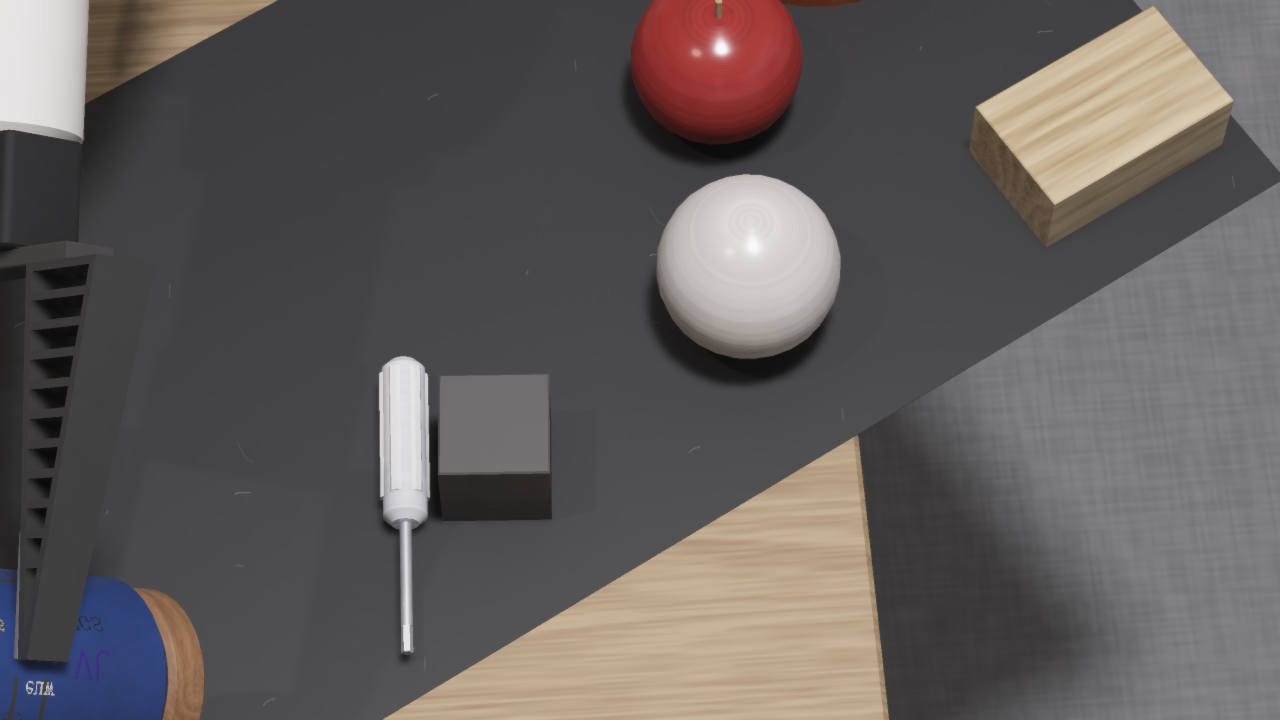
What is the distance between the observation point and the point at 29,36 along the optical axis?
1.167 metres

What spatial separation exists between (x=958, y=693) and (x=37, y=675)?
0.922 m

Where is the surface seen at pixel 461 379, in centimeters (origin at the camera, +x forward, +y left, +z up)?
(133.0, 6.3, -0.7)

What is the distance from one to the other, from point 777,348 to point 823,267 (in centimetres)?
3.4

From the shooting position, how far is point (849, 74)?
143.5cm

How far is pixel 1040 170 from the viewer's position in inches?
54.24

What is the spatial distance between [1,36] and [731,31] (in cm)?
31.5

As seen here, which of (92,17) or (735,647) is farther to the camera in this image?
(92,17)

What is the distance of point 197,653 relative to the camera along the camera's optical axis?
1.197 m

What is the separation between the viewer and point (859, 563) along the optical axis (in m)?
1.341

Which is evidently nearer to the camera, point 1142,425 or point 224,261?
point 224,261

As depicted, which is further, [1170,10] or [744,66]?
[1170,10]

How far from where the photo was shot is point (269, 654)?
1.324 m

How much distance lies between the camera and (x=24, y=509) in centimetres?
114.0

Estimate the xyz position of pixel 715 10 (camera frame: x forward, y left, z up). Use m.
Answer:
(1.373, -0.028, 0.128)

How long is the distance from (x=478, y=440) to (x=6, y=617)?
22.8 centimetres

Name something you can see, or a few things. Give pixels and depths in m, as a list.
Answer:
- ball (748, 266): 1.325 m
- screwdriver (404, 466): 1.340 m

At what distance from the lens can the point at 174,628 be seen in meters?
1.196
